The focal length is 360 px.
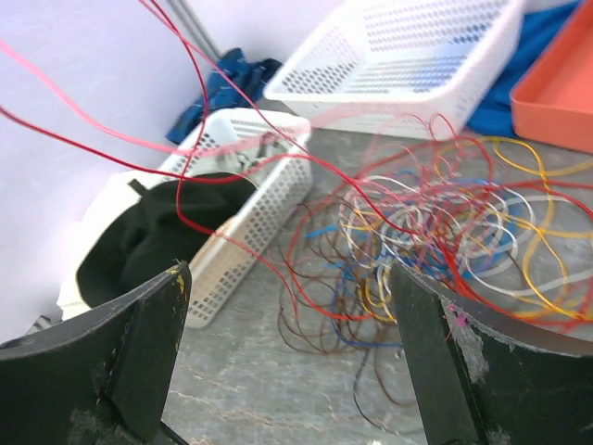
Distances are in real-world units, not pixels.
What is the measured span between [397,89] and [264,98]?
0.337 meters

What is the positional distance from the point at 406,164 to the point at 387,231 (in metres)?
0.113

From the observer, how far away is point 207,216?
453mm

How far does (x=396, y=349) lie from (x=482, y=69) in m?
0.337

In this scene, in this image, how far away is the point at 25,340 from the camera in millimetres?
76

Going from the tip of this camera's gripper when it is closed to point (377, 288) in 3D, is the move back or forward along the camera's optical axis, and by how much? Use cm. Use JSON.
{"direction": "forward", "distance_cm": 25.9}

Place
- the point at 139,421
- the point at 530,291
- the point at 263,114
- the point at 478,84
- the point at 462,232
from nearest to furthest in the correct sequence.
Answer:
the point at 139,421 → the point at 530,291 → the point at 462,232 → the point at 478,84 → the point at 263,114

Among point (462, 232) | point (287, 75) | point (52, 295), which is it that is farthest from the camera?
point (52, 295)

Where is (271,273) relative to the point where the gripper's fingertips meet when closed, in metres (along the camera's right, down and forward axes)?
(-0.031, 0.048, 0.355)

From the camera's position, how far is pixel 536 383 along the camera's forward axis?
6.1 centimetres

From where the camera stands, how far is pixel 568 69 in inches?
17.82

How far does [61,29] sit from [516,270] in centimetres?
85.5

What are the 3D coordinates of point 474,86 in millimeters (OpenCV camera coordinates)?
(217, -165, 432)

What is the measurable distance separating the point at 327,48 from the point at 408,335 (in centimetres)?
64.2

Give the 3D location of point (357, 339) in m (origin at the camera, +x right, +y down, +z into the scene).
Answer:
(0.067, 0.125, 0.390)

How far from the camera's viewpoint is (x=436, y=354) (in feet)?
0.336

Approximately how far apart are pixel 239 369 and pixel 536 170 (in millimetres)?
417

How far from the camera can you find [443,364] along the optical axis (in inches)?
3.87

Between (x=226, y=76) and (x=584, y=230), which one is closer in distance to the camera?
(x=584, y=230)

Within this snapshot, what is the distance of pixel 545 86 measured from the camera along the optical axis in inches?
17.44

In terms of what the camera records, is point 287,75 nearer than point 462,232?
No

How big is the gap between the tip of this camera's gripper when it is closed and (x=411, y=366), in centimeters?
5.7

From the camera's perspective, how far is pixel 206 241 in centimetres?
44.3

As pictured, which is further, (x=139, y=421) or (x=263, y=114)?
(x=263, y=114)

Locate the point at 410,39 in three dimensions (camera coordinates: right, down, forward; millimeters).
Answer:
(198, -317, 619)

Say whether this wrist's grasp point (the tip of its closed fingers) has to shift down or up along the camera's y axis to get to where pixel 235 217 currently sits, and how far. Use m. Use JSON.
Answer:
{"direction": "up", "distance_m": 0.028}

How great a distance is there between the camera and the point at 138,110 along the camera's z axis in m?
0.823
